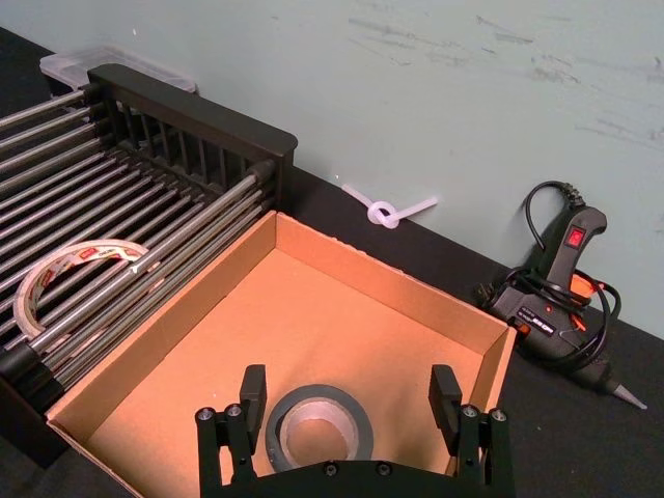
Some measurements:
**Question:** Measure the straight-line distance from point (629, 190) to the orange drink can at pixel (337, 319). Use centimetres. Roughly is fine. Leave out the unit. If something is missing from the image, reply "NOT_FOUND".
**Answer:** NOT_FOUND

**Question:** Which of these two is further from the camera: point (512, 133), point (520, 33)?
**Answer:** point (512, 133)

